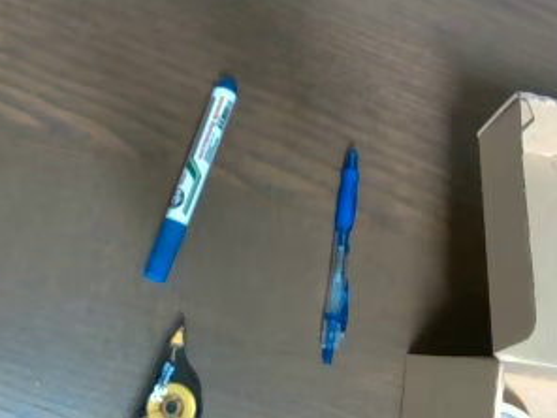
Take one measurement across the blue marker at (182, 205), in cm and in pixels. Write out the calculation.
Physical size ~ 14.0 cm
Endpoints: (154, 279), (231, 78)
Size in pixels = sqrt((231 - 154)**2 + (279 - 78)**2) = 215 px
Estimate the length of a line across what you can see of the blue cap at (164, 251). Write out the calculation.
Physical size ~ 3.8 cm
Endpoints: (154, 279), (176, 221)
Size in pixels = sqrt((176 - 154)**2 + (279 - 221)**2) = 62 px
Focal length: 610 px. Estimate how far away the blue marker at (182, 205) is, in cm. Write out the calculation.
Distance from the camera = focal length * physical size / size in pixels = 610 * 14.0 / 215 = 39.7 cm
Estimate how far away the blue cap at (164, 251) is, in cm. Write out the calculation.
Distance from the camera = focal length * physical size / size in pixels = 610 * 3.8 / 62 = 37.4 cm
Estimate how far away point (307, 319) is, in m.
0.397
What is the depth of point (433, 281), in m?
0.415
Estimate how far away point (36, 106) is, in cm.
38.7
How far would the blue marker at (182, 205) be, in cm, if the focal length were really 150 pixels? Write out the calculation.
Distance from the camera = focal length * physical size / size in pixels = 150 * 14.0 / 215 = 9.8 cm
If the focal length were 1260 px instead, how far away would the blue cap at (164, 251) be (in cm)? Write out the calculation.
Distance from the camera = focal length * physical size / size in pixels = 1260 * 3.8 / 62 = 77.2 cm
